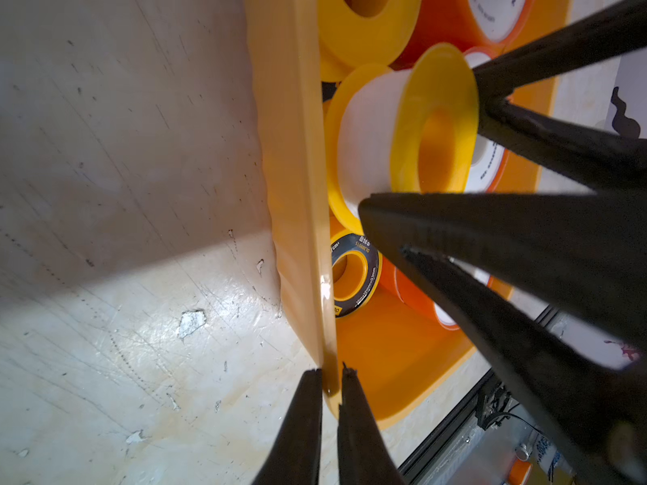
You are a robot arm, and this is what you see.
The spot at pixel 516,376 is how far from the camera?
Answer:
Around 6.1 cm
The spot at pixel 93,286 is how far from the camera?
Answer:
Around 10.4 cm
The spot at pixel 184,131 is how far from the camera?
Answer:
Around 10.7 cm
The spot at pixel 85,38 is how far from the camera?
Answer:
Around 8.5 cm
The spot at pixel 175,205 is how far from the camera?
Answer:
Around 11.2 cm
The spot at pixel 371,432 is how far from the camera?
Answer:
Around 6.8 cm
